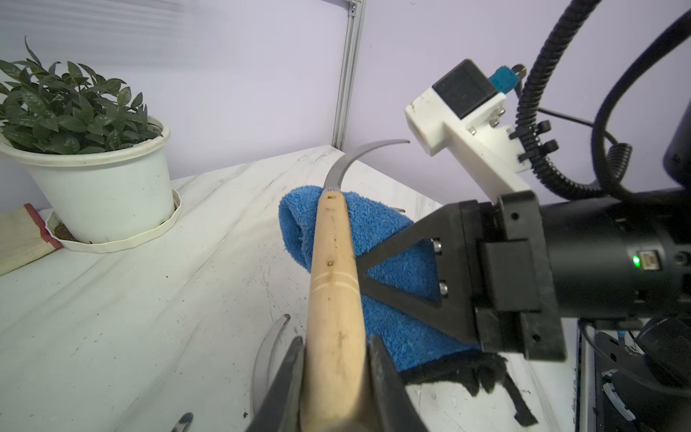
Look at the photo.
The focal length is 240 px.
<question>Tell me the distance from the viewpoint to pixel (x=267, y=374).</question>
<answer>261 mm</answer>
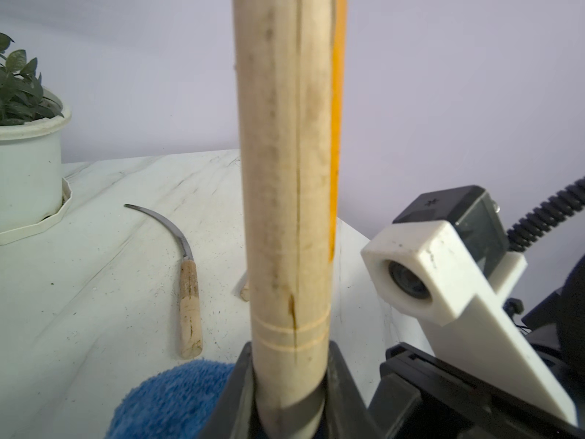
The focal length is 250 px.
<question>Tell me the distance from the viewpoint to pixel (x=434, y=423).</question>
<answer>106 mm</answer>
